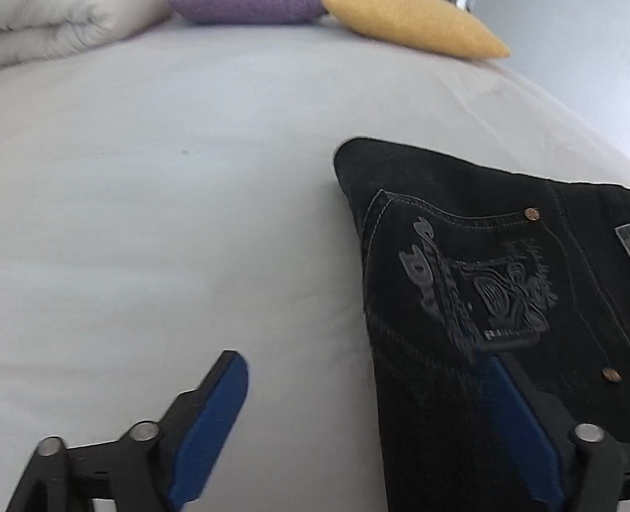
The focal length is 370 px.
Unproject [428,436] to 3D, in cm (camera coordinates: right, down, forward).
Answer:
(4.9, 8.2, 14.7)

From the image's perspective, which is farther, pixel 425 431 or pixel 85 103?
pixel 85 103

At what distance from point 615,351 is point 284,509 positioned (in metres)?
0.225

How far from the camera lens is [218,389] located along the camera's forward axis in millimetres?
95

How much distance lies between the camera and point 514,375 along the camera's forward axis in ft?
0.273

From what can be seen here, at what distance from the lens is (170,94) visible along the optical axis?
465 mm

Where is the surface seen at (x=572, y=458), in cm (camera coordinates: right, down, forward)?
(5.3, 4.3, 5.5)

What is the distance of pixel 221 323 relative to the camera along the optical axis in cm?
22.0

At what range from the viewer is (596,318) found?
197mm

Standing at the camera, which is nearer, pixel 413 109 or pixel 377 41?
pixel 413 109

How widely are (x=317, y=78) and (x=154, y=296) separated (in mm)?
463

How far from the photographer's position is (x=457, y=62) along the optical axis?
799mm

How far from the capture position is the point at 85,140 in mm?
365

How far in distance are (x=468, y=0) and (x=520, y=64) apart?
1.141m

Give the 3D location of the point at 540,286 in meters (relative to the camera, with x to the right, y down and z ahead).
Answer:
(0.148, 0.020, 0.211)

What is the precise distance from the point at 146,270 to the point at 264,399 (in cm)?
12.4

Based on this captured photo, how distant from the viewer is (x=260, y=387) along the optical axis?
0.193 metres

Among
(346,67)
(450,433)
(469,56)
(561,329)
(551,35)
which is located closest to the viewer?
(450,433)

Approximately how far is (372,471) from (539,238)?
0.665 ft

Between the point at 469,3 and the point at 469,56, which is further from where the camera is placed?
the point at 469,3

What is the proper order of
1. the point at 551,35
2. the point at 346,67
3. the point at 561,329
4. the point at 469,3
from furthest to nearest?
the point at 469,3 > the point at 551,35 > the point at 346,67 > the point at 561,329

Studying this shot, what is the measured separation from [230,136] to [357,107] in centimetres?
19.1

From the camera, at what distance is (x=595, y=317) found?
19.7 centimetres
